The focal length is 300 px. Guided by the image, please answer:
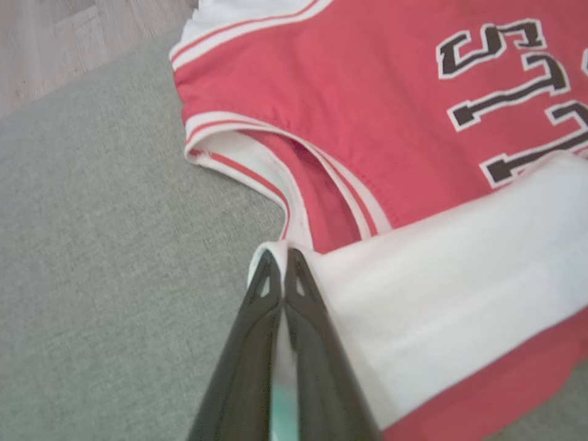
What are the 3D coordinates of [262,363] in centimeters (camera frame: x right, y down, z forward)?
(-0.7, 3.2, 6.6)

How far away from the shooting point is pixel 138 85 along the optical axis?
0.191m

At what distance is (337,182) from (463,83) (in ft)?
0.276

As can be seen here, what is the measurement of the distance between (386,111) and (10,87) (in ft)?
3.280

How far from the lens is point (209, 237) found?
0.142m

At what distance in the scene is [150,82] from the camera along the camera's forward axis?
19.1 centimetres

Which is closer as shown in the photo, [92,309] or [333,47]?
[92,309]

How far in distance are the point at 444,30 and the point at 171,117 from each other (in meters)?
0.158

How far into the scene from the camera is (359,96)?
0.504 feet

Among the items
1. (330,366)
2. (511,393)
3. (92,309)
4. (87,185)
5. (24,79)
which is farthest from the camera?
(24,79)

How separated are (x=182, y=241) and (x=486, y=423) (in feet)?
0.475

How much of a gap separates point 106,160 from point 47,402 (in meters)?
0.127

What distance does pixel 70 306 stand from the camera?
0.456 ft

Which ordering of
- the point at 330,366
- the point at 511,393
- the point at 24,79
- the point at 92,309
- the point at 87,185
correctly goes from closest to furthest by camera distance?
the point at 330,366, the point at 511,393, the point at 92,309, the point at 87,185, the point at 24,79

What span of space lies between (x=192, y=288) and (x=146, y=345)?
3.2 centimetres

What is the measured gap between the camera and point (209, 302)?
132mm

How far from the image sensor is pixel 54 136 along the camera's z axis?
0.186 meters

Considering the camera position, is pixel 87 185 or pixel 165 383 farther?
pixel 87 185

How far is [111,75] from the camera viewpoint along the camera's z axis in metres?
0.204

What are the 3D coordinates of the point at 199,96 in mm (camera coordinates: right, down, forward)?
(-52, -68, 165)

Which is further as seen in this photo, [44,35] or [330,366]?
[44,35]

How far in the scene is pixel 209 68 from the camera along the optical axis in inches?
6.79

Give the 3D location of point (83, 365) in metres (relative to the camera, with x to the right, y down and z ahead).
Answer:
(-0.097, 0.067, 0.129)
